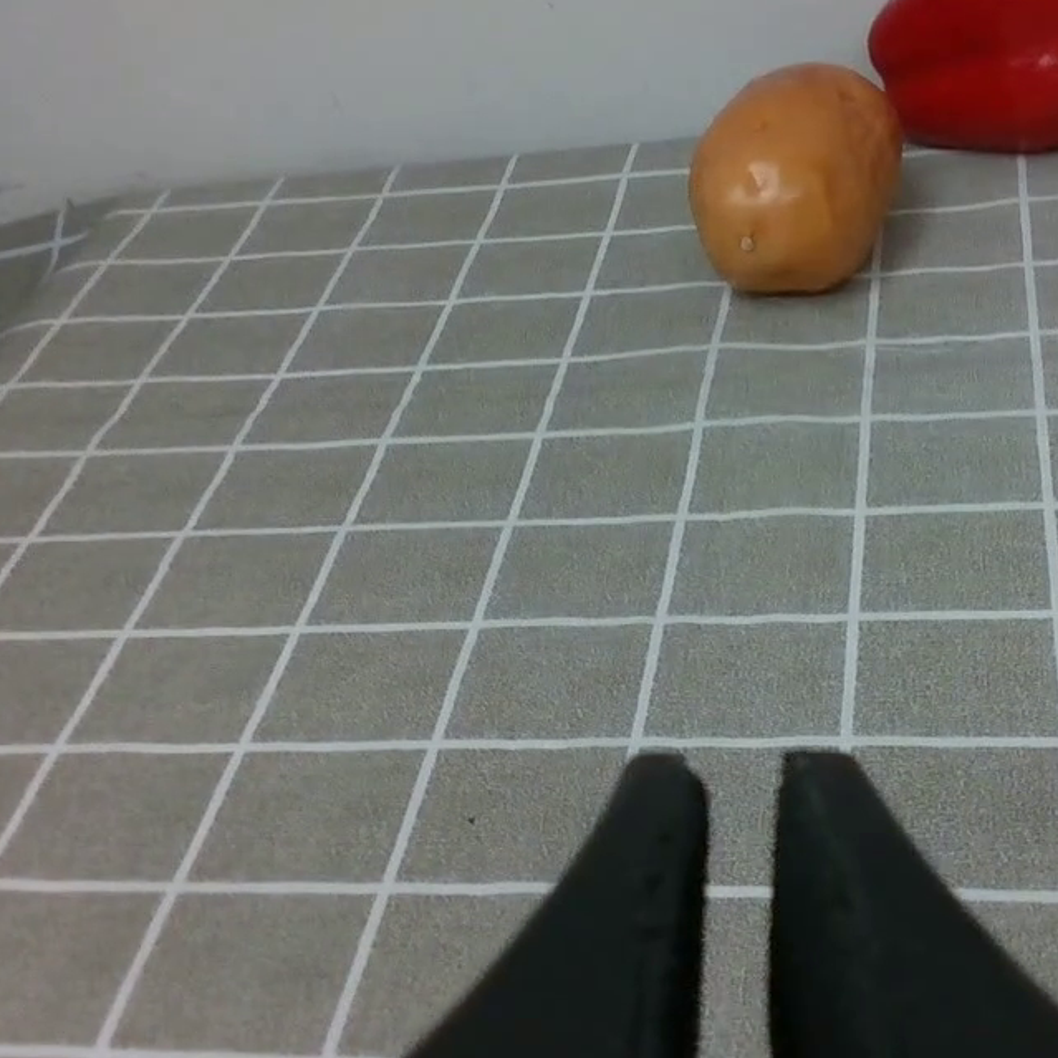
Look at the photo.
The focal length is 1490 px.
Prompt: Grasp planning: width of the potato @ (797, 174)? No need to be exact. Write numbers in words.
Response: six centimetres

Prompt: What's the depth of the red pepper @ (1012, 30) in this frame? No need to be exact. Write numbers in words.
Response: forty-eight centimetres

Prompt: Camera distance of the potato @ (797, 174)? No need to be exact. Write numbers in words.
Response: forty-three centimetres

